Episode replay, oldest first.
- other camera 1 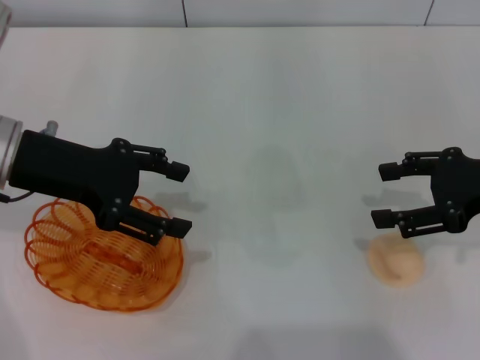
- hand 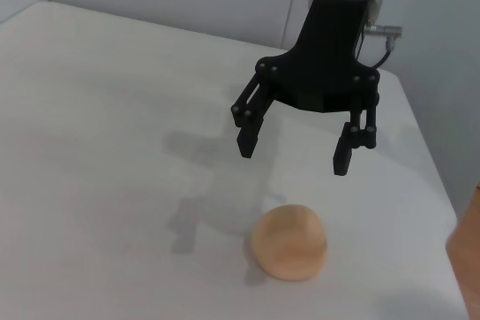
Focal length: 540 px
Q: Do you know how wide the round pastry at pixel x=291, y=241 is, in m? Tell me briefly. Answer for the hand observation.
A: Maybe 0.064 m.
